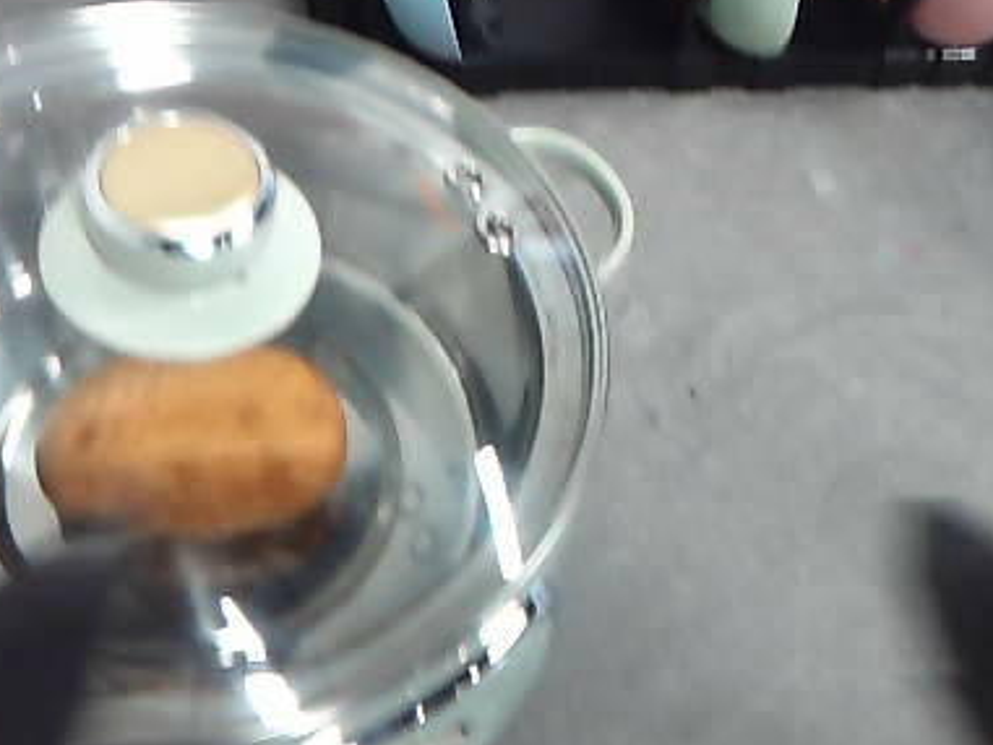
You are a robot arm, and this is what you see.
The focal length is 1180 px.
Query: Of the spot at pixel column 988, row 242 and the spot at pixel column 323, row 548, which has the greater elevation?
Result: spot at pixel column 323, row 548
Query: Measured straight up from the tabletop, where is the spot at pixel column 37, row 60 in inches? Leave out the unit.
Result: 5.5
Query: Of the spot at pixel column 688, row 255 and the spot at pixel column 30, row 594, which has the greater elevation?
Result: spot at pixel column 30, row 594
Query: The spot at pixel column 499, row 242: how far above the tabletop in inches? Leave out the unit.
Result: 5.1
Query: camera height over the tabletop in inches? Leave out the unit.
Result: 16.7
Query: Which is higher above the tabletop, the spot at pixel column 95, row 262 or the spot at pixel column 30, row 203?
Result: spot at pixel column 95, row 262
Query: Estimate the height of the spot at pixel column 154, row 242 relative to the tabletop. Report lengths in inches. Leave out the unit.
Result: 7.6
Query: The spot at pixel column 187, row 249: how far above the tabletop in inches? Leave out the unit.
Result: 7.5
